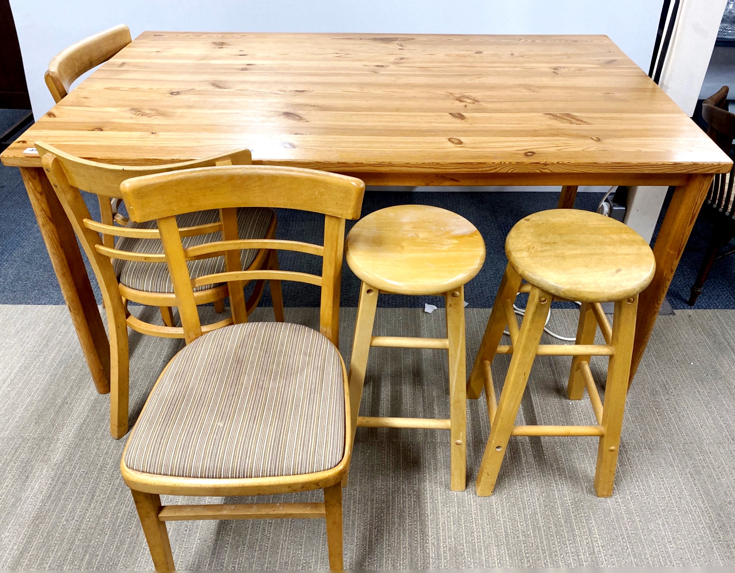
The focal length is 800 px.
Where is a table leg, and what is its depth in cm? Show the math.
Location: (70, 273)
Edge pixels: (33, 167), (108, 390)
Apparent span = √((108 − 33)² + (390 − 167)²) = 235 px
Physical span ≈ 50.7 cm
Distance = focal length × physical span / apparent span = 800 × 50.7 / 235 = 172.6 cm
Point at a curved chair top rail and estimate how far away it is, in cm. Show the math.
Location: (243, 192)
Edge pixels: (122, 192), (362, 190)
Apparent span = √((362 − 122)² + (192 − 190)²) = 240 px
Physical span ≈ 41.6 cm
Distance = focal length × physical span / apparent span = 800 × 41.6 / 240 = 138.7 cm
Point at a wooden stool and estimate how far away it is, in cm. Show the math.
Location: (564, 275)
Edge pixels: (489, 494), (588, 212)
Apparent span = √((588 − 489)² + (494 − 212)²) = 299 px
Physical span ≈ 58.2 cm
Distance = focal length × physical span / apparent span = 800 × 58.2 / 299 = 155.7 cm
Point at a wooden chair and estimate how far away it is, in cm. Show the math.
Location: (148, 256)
Edge pixels: (42, 142), (205, 329)
Apparent span = √((205 − 42)² + (329 − 142)²) = 248 px
Physical span ≈ 51.4 cm
Distance = focal length × physical span / apparent span = 800 × 51.4 / 248 = 165.8 cm
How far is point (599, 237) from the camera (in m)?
1.557
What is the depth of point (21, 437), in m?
1.806
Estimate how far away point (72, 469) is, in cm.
174.0
